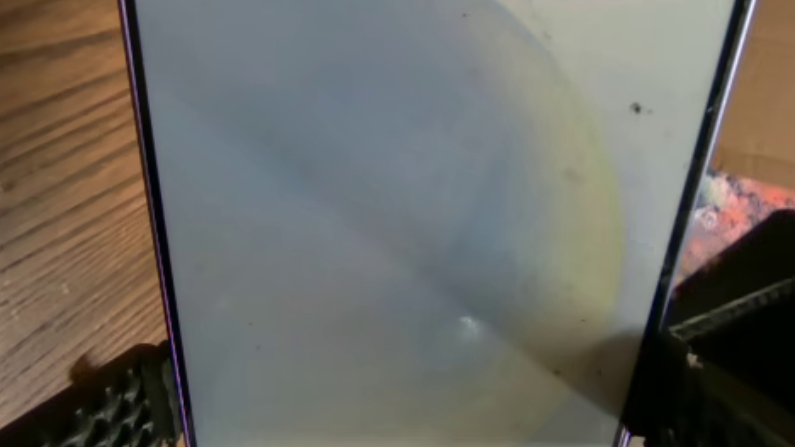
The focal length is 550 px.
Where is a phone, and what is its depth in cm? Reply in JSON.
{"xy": [435, 43], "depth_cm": 6.5}
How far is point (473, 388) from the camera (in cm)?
8.9
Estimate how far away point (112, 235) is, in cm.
15.5
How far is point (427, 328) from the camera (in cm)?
8.4
